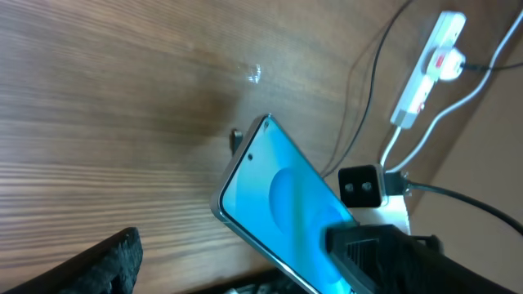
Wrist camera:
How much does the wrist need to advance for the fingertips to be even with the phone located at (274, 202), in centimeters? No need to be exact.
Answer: 5
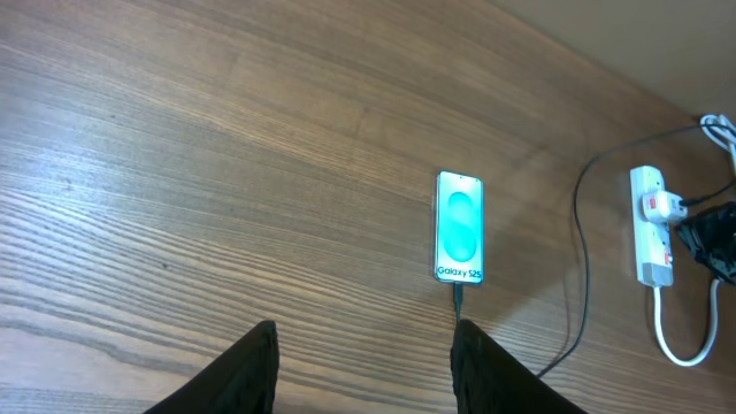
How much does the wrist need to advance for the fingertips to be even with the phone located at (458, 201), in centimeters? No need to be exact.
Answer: 38
